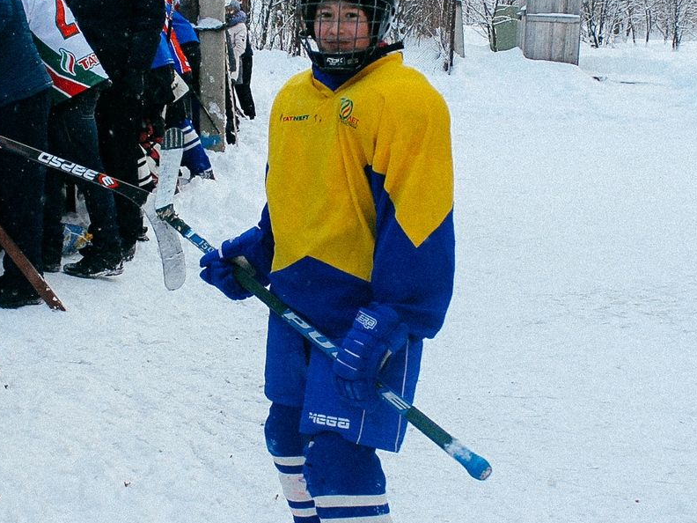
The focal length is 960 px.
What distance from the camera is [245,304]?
5739 mm

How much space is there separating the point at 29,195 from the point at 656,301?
386cm

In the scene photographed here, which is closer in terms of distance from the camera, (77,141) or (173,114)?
(77,141)

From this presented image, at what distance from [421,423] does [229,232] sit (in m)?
4.87

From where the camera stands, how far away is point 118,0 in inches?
229

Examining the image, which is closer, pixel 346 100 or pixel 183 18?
pixel 346 100

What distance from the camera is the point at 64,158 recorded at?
5599mm

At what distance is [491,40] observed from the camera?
2417 centimetres

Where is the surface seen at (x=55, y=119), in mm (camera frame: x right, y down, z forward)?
(-1716, -829, 5473)

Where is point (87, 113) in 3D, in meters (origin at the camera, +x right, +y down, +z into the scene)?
(-1.54, -0.87, 5.53)

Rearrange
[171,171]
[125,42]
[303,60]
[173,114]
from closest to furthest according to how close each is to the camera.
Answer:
[171,171] → [125,42] → [173,114] → [303,60]

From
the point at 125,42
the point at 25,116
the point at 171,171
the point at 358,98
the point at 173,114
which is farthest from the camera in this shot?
the point at 173,114

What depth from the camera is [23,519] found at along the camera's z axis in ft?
9.95

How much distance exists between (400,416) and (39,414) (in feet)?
6.43

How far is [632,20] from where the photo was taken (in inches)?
1408

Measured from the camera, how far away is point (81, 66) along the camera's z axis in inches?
210

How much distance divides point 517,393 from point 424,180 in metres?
2.59

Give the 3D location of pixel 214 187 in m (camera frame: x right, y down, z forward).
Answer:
(-1.12, -0.62, 7.90)

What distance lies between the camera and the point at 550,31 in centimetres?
2237

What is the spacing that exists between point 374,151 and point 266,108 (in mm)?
11575

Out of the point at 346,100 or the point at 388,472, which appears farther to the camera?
the point at 388,472

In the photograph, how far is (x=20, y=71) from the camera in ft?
15.9

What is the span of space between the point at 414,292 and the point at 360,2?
2.60ft
